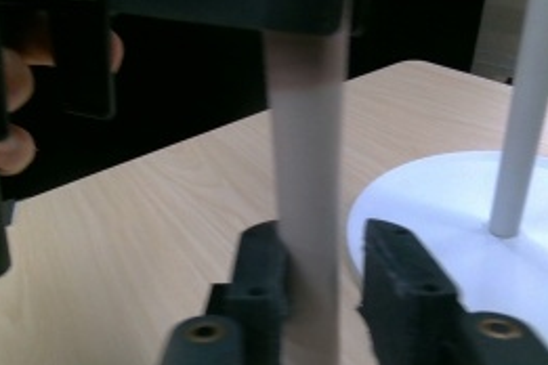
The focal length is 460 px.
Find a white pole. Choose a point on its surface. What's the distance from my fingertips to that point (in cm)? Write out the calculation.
Where the fingertips would meet: at (318, 259), depth: about 11.2 cm
White pole: at (546, 17), depth: about 21.6 cm
Forward = object depth - fingertip depth = 21.6 - 11.2 = 10.4 cm
Right of the fingertips: about 11.7 cm
Down from the fingertips: about -10.9 cm
Straight-line distance = sqrt(forward^2 + right^2 + down^2) = sqrt(10.4^2 + 11.7^2 + (-10.9)^2) = 19.1 cm
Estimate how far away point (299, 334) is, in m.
0.094
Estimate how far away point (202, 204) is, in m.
0.394
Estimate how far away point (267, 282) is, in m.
0.075
